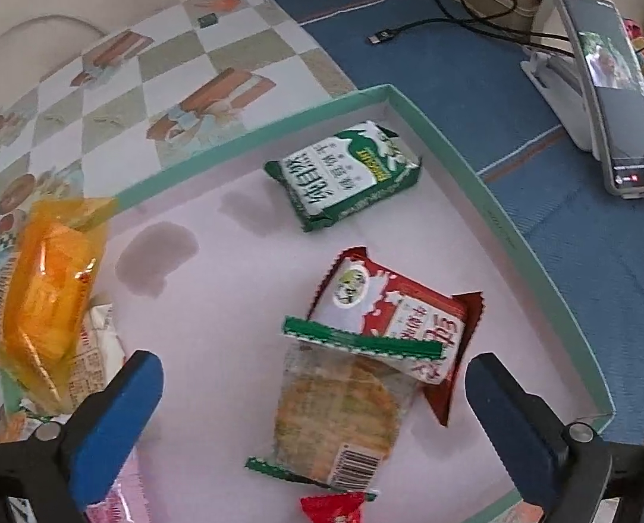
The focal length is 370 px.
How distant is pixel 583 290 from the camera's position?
180 millimetres

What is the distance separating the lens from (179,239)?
206mm

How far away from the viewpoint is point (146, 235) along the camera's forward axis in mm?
208

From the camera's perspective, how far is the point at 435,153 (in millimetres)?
201

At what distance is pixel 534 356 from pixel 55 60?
561mm

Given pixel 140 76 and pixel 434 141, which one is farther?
pixel 140 76

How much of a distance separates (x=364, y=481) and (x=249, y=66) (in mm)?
297

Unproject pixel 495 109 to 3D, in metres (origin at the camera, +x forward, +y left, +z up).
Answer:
(0.238, -0.133, 0.114)

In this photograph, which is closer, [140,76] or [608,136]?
[608,136]

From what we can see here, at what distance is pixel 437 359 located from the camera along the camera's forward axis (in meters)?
0.14

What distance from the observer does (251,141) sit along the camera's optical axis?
20.4cm

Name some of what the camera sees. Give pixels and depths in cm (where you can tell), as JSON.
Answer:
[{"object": "clear cracker pack", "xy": [335, 413]}, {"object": "red-and-white pack", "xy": [394, 321], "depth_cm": 15.3}, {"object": "green biscuit pack", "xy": [345, 176], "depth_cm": 18.6}, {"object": "orange packet", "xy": [46, 292], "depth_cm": 13.9}, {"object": "shallow green-rimmed tray", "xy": [245, 293], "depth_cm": 19.1}, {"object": "black cable", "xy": [457, 21]}]

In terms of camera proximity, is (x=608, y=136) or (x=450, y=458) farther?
(x=608, y=136)

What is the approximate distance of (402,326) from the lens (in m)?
0.15

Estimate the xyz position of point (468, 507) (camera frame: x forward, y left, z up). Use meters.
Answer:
(0.139, -0.073, -0.121)

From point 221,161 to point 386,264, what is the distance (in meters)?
0.11

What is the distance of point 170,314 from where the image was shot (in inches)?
7.40

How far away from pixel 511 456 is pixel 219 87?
29.5 cm
